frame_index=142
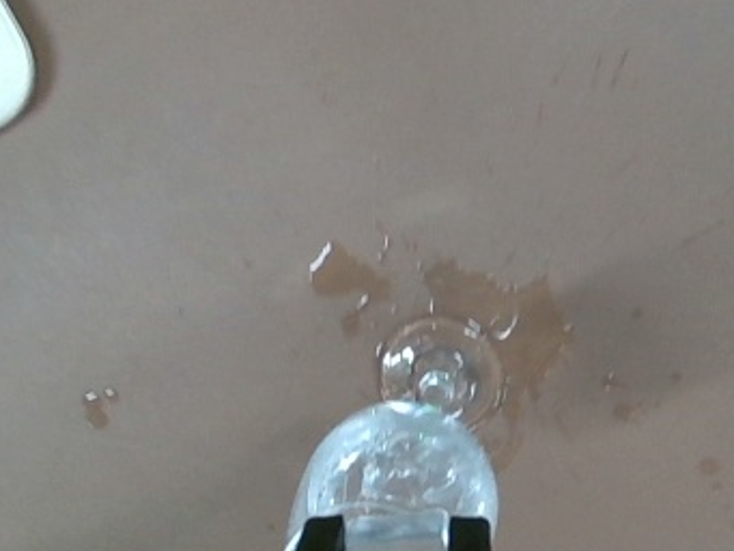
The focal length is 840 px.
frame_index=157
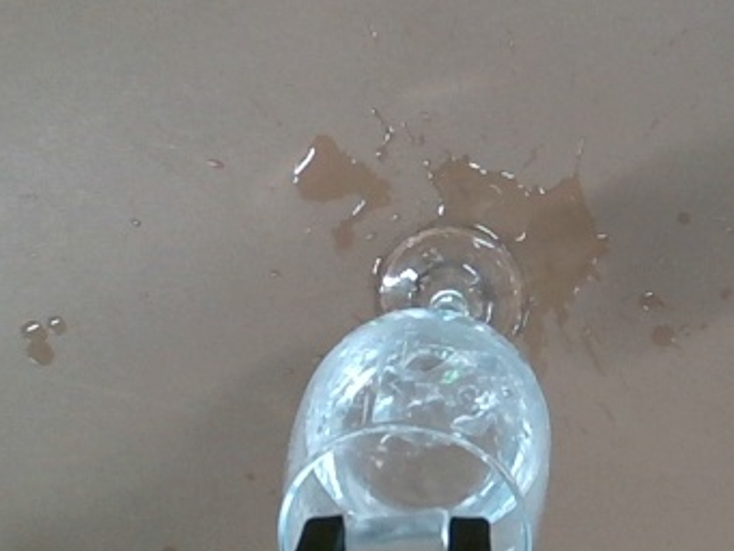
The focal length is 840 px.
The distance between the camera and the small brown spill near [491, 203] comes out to 0.377 m.
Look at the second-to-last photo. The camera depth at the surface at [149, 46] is 0.455 m.
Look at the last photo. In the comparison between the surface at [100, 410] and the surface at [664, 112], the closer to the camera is the surface at [664, 112].
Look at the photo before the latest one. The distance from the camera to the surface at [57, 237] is 0.493 m.
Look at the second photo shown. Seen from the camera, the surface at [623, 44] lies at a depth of 0.348 m.
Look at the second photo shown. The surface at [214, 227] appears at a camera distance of 0.402 m.
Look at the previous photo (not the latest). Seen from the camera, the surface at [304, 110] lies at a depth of 0.446 m.
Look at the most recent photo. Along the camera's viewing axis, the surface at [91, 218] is 0.411 m out.
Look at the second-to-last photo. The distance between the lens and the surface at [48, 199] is 0.488 m.
